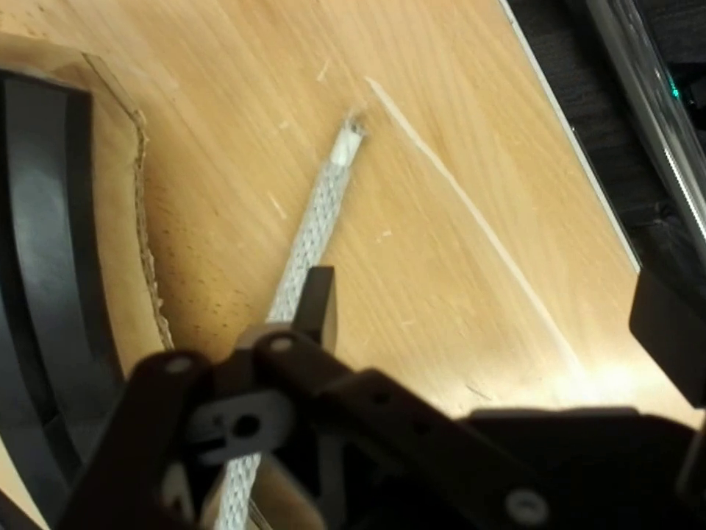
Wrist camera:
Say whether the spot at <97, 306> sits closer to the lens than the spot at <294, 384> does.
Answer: No.
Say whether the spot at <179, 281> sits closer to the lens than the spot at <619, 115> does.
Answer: Yes.
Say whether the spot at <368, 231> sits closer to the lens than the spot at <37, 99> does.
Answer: No.
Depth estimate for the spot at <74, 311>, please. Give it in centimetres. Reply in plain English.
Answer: Seen from the camera, the spot at <74, 311> lies at a depth of 26.1 cm.
